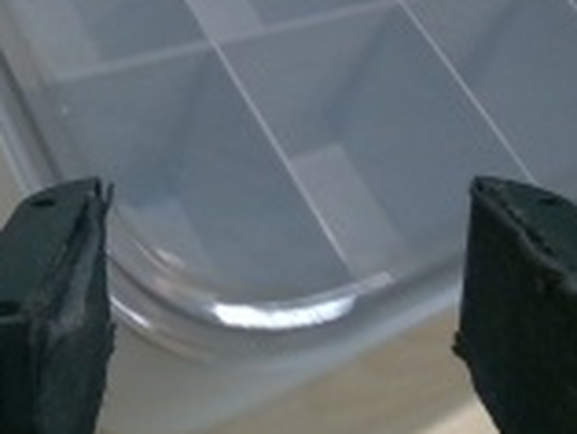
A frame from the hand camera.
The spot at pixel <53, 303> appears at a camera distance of 0.08 metres.
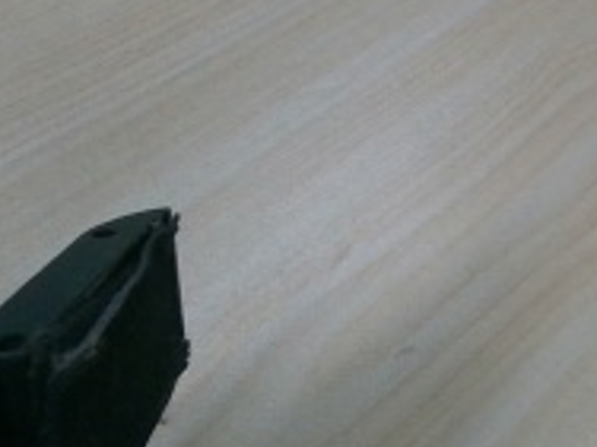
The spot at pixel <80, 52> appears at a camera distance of 0.16 metres.
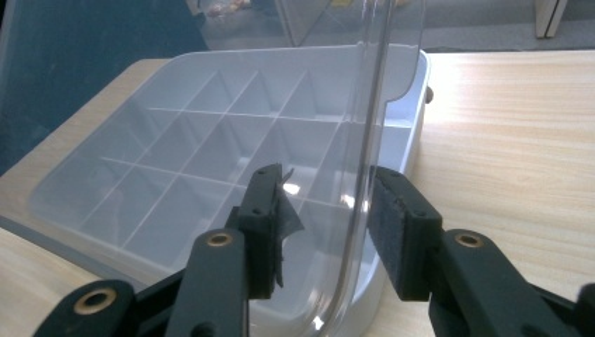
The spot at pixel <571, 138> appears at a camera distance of 0.26 metres.
